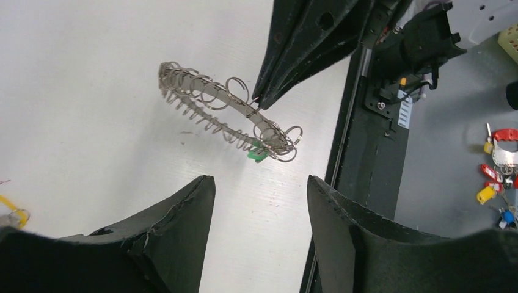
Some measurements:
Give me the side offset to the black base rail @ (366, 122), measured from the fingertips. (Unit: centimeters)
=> Right: 19.1 cm
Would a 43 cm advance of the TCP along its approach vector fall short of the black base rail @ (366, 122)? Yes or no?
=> No
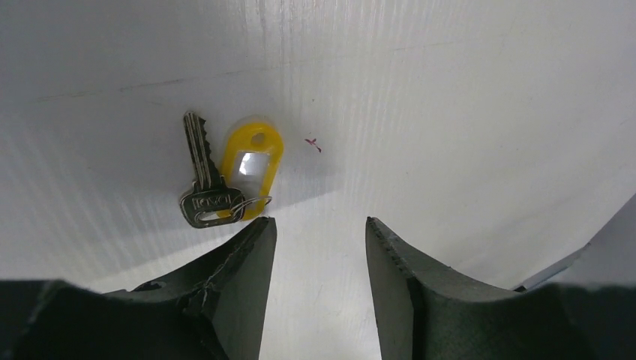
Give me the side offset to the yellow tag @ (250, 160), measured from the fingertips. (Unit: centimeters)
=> Left: 2.8 cm
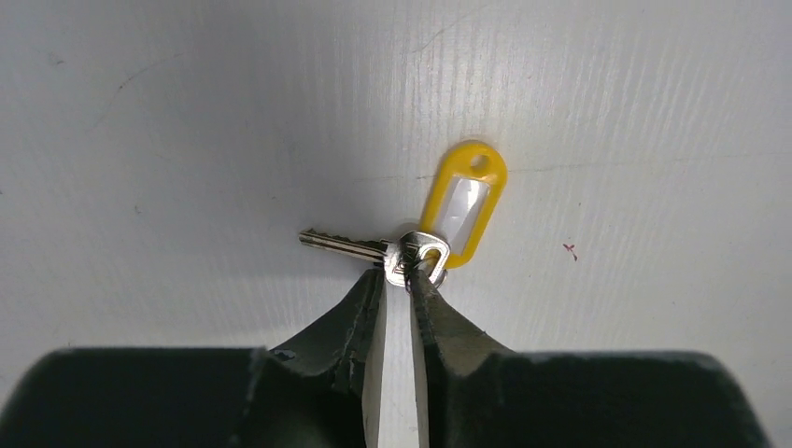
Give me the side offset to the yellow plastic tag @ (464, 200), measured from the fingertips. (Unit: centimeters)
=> Right: 2.3 cm
